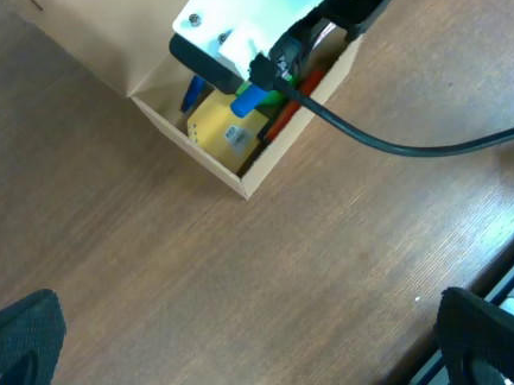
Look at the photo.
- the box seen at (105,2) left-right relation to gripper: left
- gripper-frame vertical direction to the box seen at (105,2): up
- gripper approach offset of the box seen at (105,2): 33.8 centimetres
